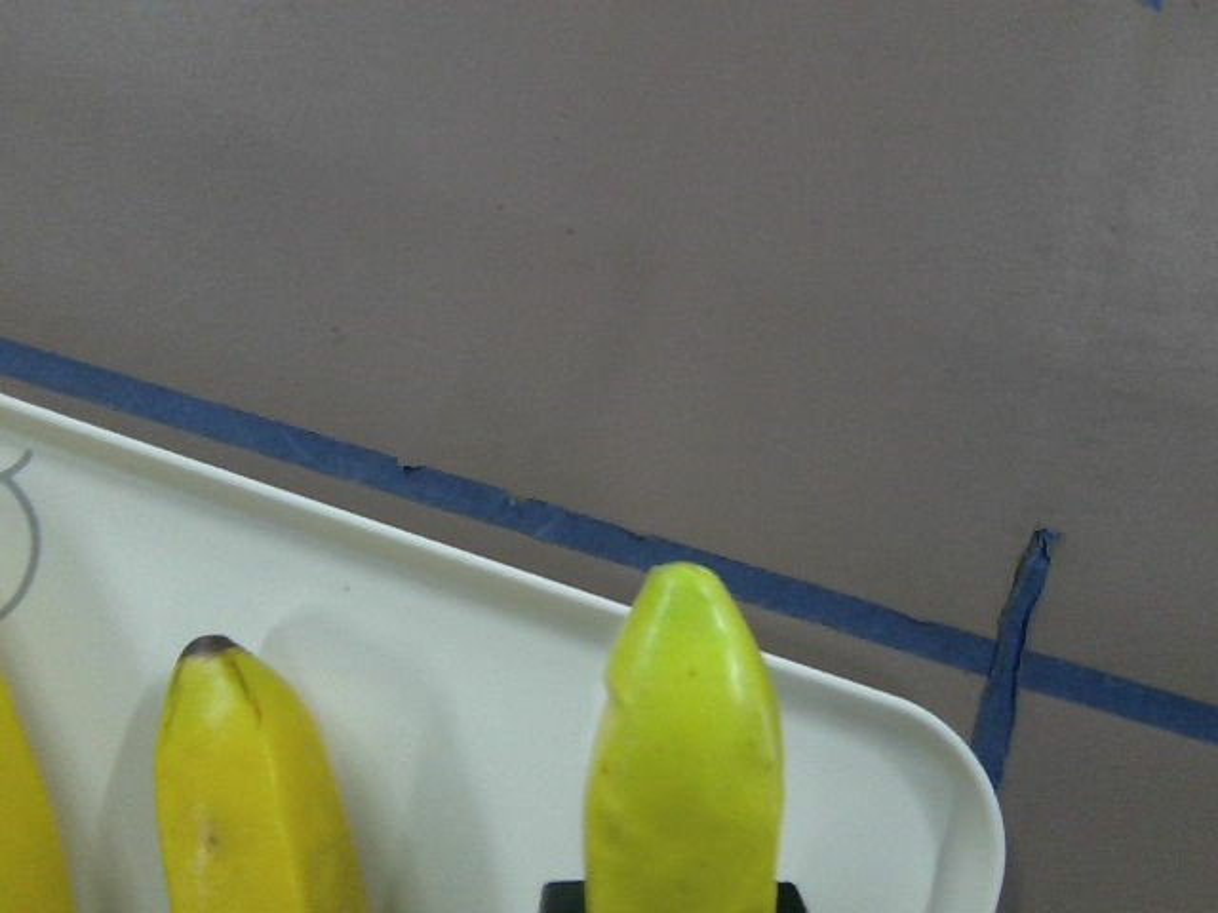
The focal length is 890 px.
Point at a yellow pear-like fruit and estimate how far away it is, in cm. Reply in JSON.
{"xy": [682, 799], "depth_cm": 12.9}
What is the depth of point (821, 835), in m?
0.220
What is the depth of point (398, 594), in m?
0.234
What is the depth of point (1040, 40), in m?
0.261
